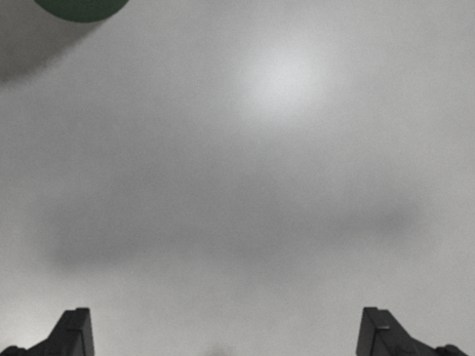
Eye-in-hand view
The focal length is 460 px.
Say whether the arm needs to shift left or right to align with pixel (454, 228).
Right

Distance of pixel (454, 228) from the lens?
Approximately 11.7 inches

